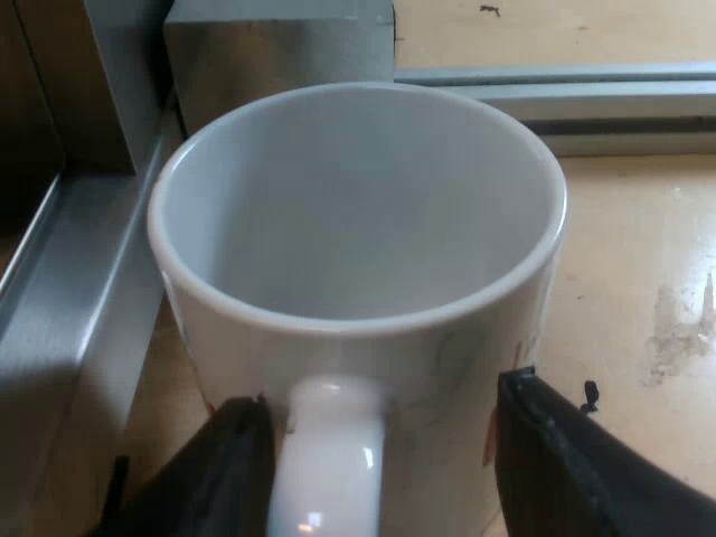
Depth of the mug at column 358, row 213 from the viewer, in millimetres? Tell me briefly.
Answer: The camera sees the mug at column 358, row 213 at a depth of 187 mm.
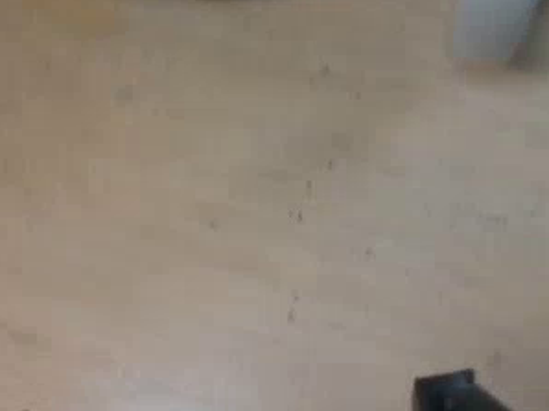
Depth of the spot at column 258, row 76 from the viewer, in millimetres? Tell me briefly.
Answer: The camera sees the spot at column 258, row 76 at a depth of 295 mm.
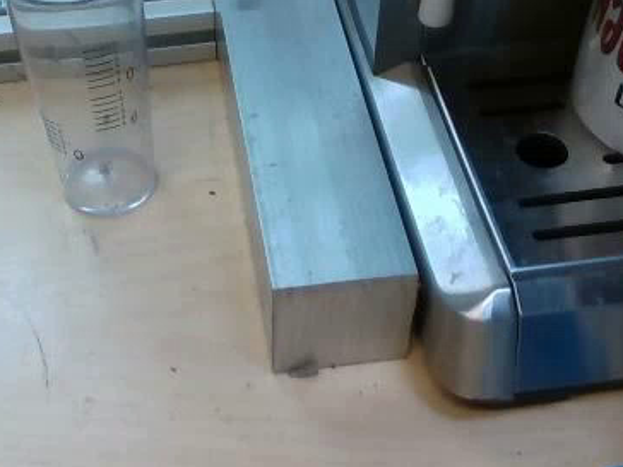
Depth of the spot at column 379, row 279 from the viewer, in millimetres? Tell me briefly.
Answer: The camera sees the spot at column 379, row 279 at a depth of 350 mm.
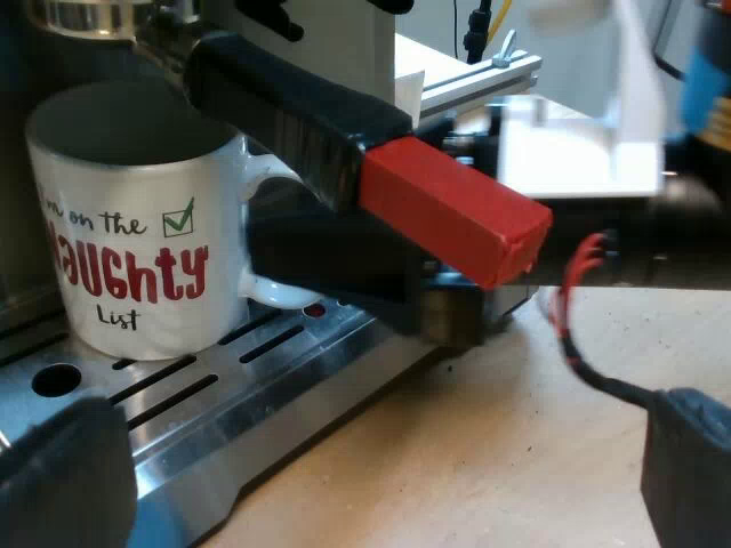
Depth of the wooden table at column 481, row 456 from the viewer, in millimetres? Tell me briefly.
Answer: The camera sees the wooden table at column 481, row 456 at a depth of 345 mm.
